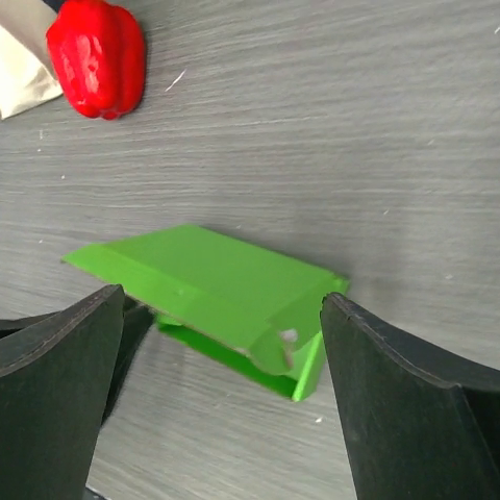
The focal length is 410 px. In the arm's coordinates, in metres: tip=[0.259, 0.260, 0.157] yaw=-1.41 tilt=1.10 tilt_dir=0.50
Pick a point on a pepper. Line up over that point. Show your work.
Pepper: at (96, 44)
Going straight down, the gripper lands at: (290, 299)
Offset right in the picture ≈ -0.169 m
Offset up in the picture ≈ 0.201 m
Picture right, in the arm's axes = (cos(yaw), sin(yaw)) = (cos(-1.41), sin(-1.41)) = (0.160, -0.987)
Picture up, in the arm's axes = (-sin(yaw), cos(yaw)) = (0.987, 0.160)
Move = offset right × picture right + offset up × picture up = -0.169 × (0.160, -0.987) + 0.201 × (0.987, 0.160) = (0.171, 0.199) m
New position = tip + move = (0.259, 0.260) + (0.171, 0.199) = (0.430, 0.459) m
Length of the move = √(0.171² + 0.199²) = 0.262 m
Lined up to begin with (within 0.02 m)? 0.262 ≥ 0.02, so no
